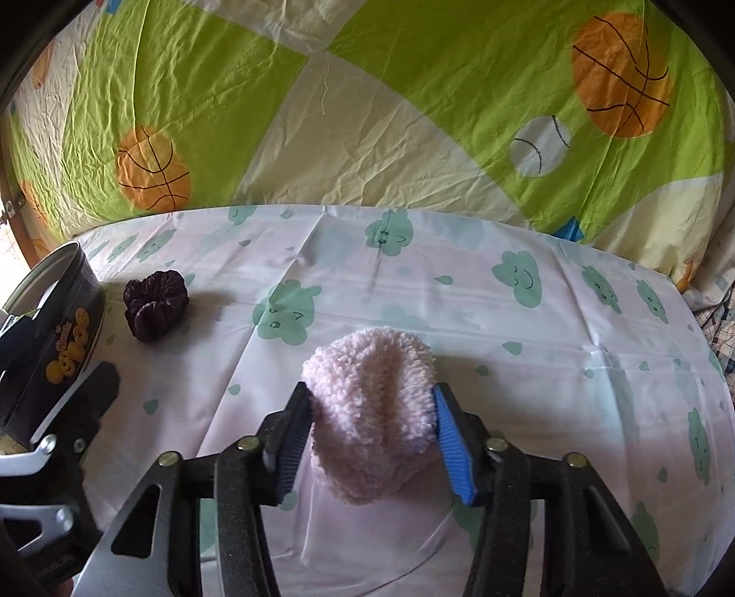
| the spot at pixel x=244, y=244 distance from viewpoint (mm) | 249 |
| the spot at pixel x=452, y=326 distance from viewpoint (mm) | 175 |
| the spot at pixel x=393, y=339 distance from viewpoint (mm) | 130 |
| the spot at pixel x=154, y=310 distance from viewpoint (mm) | 157 |
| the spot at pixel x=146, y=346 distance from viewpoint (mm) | 163 |
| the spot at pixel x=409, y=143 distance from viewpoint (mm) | 234 |
